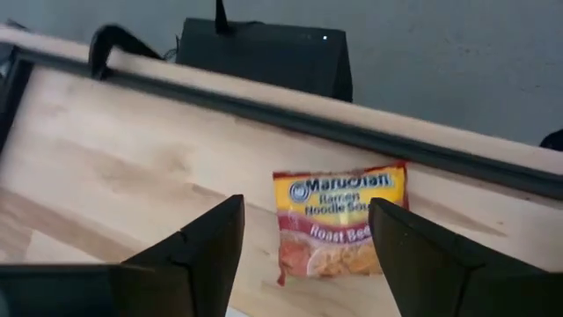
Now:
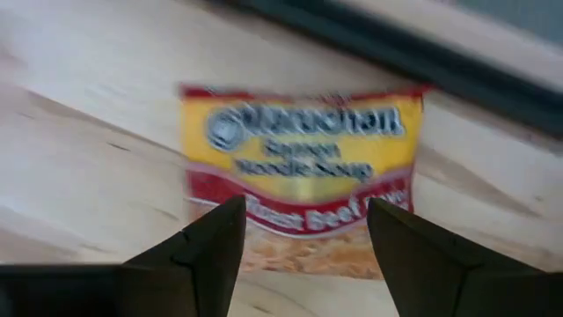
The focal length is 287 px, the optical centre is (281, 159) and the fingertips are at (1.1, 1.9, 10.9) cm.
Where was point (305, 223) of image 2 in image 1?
[345, 237]
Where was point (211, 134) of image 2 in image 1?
[291, 195]
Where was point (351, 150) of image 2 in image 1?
[366, 196]
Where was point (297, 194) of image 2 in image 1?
[340, 221]
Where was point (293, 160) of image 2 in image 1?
[336, 204]
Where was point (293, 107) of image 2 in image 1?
[334, 177]
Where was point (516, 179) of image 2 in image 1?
[482, 211]
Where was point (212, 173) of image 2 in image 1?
[292, 216]
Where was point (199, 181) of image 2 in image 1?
[285, 221]
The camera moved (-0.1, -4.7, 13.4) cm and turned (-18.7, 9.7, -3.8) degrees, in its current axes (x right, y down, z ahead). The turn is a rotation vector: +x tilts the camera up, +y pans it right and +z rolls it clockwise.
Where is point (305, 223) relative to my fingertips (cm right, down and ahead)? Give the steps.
In image 1: (345, 237)
Lens distortion: small
With the camera's turn undone = (345, 237) rotated by (18.7, -9.7, 3.8) degrees = (292, 143)
Shift in y = 143 - 223 = -80 px
Pixels from centre = 143 - 159 = -16 px
Depth = (focal length * move down - pixels from centre * move ahead) / shift = (287 * (-4.7) - (-16) * 13.4) / (-80) = (-1348.9 - (-214.4)) / (-80) = -1134.5 / (-80) = 14.2 cm
Right of the camera = (x - centre x) * depth / focal length = (305 - 281) * 14.2 / 287 = 1.2 cm
Down from the camera = (y - centre y) * depth / focal length = (223 - 159) * 14.2 / 287 = 3.2 cm
From the fingertips = (right, down, depth) - fingertips = (1.2, 3.2, 14.2) - (1.1, 1.9, 10.9) = (0.1, 1.3, 3.3) cm
Between the fingers? no
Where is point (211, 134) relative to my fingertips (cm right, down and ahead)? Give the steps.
In image 1: (291, 195)
Lens distortion: small
With the camera's turn undone = (291, 195) rotated by (18.7, -9.7, 3.8) degrees = (242, 99)
Shift in y = 99 - 134 = -35 px
Pixels from centre = 99 - 159 = -60 px
Depth = (focal length * move down - pixels from centre * move ahead) / shift = (287 * (-4.7) - (-60) * 13.4) / (-35) = (-1348.9 - (-804)) / (-35) = -544.9 / (-35) = 15.6 cm
Right of the camera = (x - centre x) * depth / focal length = (211 - 281) * 15.6 / 287 = -3.8 cm
Down from the camera = (y - centre y) * depth / focal length = (134 - 159) * 15.6 / 287 = -1.4 cm
From the fingertips = (right, down, depth) - fingertips = (-3.8, -1.4, 15.6) - (1.1, 1.9, 10.9) = (-4.9, -3.3, 4.7) cm
Between the fingers? no
